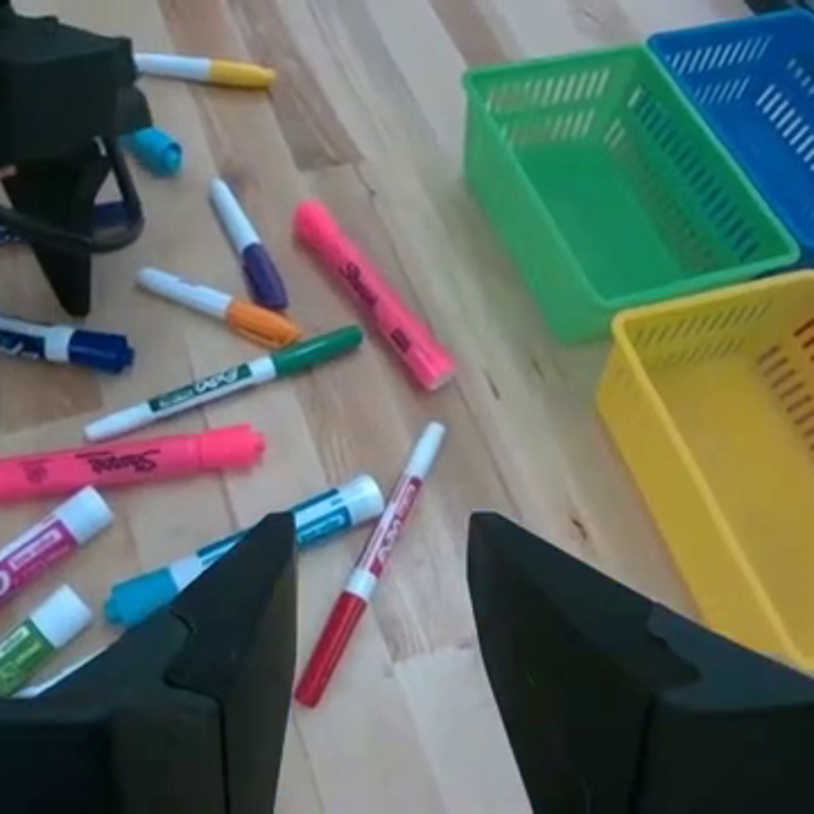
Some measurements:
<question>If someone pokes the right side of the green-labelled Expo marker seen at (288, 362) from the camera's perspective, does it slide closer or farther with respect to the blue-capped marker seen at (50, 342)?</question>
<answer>closer</answer>
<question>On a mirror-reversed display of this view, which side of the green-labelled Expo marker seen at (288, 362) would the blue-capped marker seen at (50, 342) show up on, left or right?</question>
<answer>right</answer>
